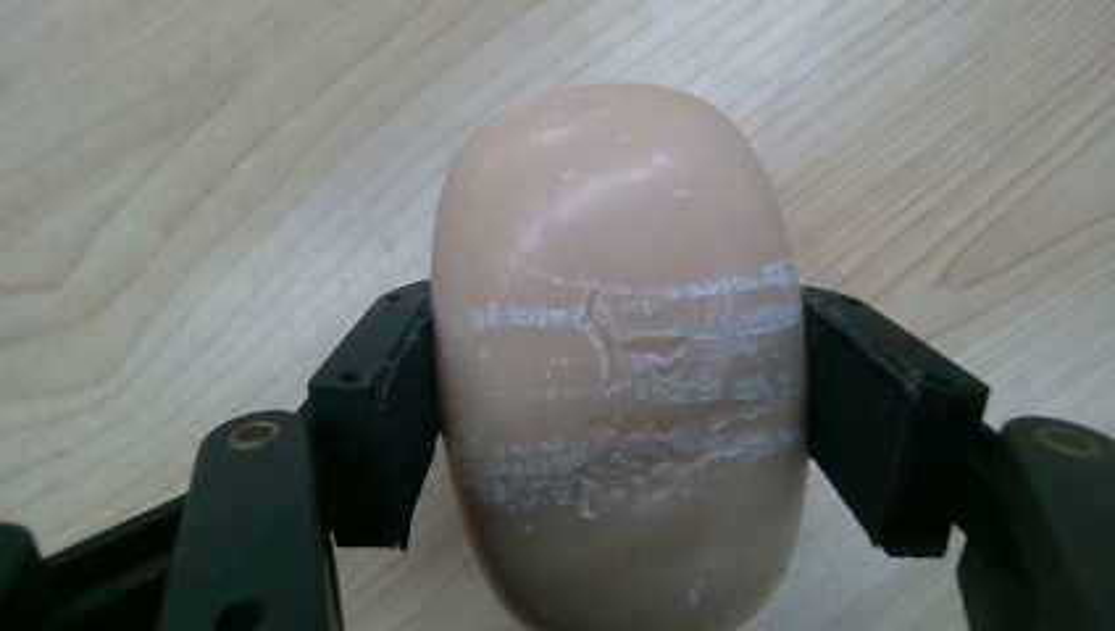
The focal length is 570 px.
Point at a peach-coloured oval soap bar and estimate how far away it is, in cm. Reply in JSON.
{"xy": [616, 301], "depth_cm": 6.8}
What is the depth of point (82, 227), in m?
0.135
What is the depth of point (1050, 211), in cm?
13.2
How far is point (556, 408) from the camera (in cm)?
7.0
